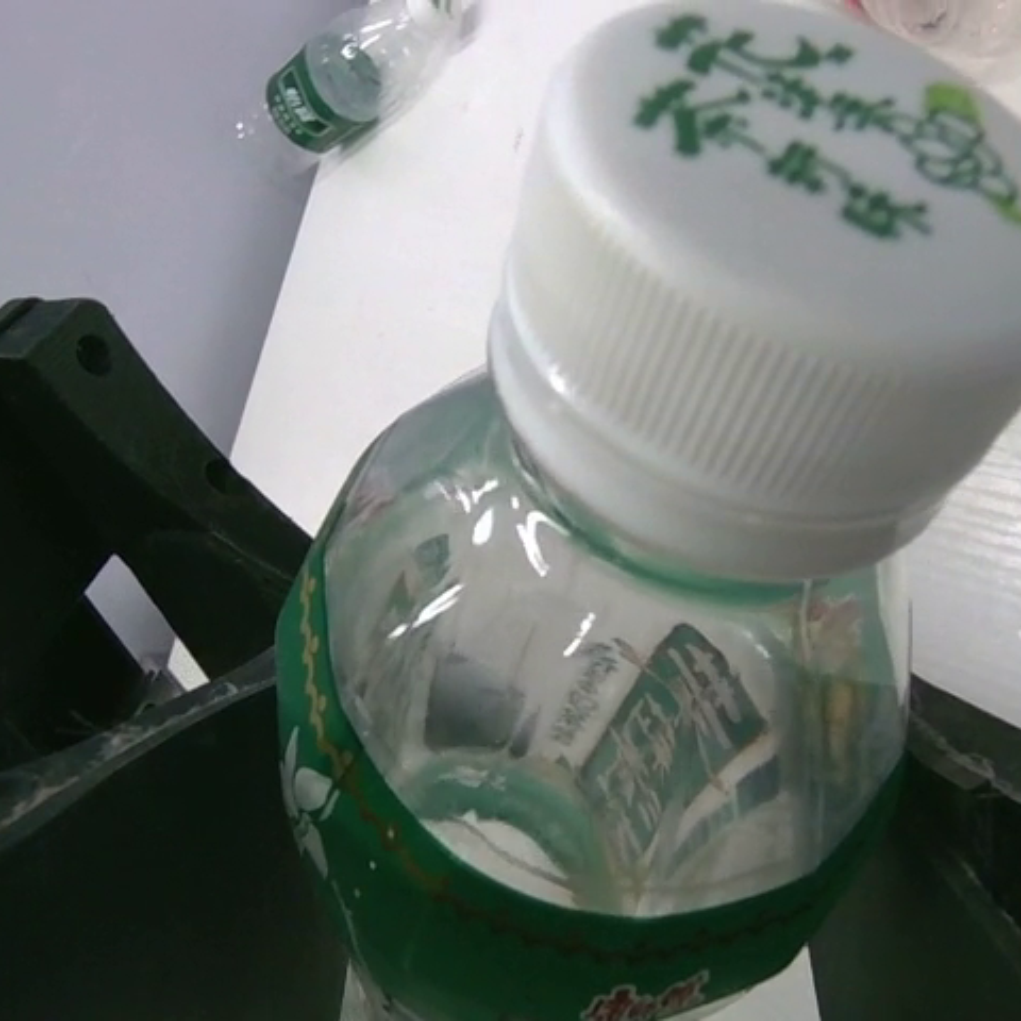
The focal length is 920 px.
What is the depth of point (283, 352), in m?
0.705
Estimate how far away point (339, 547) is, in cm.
8.0
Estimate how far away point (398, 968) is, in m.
0.078
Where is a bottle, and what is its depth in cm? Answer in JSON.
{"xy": [590, 685], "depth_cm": 7.0}
